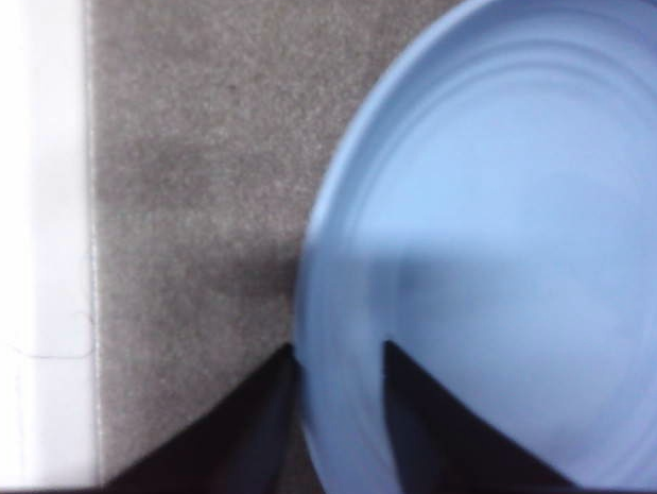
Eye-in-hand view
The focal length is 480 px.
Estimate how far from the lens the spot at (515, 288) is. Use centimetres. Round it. 14
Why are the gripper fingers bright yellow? The gripper fingers aren't yellow; they look dark, almost black.
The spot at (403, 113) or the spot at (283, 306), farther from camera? spot at (283, 306)
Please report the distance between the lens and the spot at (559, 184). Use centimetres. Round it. 14
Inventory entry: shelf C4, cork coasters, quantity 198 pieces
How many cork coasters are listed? The entry lists 198 pieces.
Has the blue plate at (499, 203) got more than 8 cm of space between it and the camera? yes
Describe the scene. A light blue, round dish with raised rings near its rim lies on a mottled grey-brown surface, partly out of frame. A white strip runs down the left side, and two dark gripper fingers reach in from the bottom, one on each side of the dish's rim. The image is somewhat blurry.
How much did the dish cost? The photo doesn't show what the dish cost, so I can't tell.
